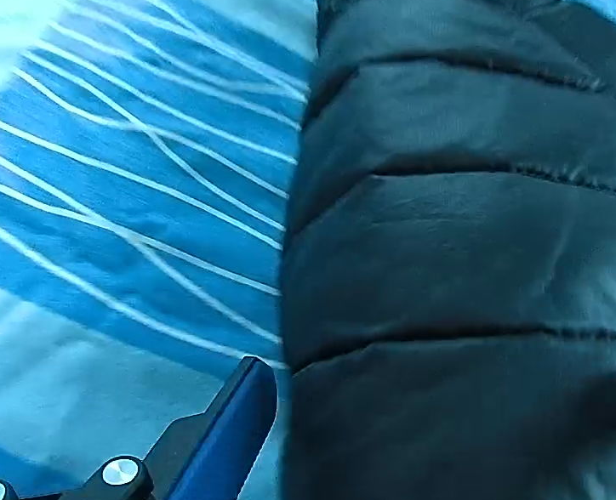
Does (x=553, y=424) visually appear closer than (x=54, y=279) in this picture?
Yes

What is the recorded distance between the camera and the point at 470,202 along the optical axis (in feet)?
0.36

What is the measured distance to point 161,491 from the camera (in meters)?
0.08

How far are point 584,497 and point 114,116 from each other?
0.569 feet

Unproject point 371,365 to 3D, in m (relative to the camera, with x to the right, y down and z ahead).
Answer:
(0.012, 0.023, 0.100)

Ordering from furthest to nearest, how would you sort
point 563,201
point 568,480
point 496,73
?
point 496,73
point 563,201
point 568,480

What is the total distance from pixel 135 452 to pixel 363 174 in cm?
9.7

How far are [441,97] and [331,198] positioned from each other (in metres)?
0.04

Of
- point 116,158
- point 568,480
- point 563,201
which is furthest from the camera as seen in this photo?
point 116,158

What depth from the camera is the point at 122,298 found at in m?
0.15

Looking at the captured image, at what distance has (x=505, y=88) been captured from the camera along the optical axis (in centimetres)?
12.7

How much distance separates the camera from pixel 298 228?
0.14 meters

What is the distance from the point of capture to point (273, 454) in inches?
5.84

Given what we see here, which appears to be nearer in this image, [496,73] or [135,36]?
[496,73]

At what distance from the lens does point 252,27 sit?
21.1 cm

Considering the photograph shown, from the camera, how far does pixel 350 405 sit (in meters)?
0.10

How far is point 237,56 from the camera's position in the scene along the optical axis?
202mm

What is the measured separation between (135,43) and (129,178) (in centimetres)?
5.8

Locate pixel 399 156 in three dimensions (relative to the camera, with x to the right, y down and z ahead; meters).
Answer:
(0.021, -0.022, 0.120)

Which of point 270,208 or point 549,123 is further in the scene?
point 270,208

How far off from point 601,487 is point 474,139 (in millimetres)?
86

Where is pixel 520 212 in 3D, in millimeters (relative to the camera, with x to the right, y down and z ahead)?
(47, -8, 108)

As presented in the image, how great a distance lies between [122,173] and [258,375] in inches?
3.36
